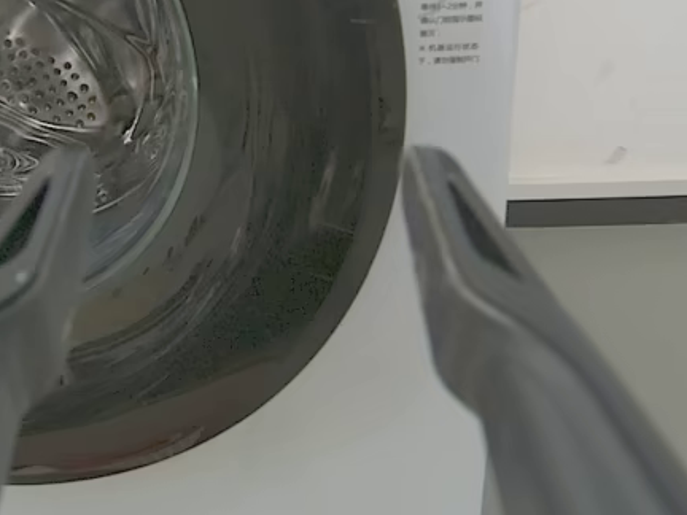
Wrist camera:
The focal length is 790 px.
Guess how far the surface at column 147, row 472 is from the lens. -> 0.547 m.
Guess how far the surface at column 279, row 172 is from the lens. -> 0.378 m.
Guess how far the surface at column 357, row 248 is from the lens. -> 0.387 m.
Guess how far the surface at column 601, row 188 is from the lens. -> 1.106 m.
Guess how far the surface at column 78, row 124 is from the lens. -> 0.447 m.
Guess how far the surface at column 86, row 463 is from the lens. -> 0.475 m.
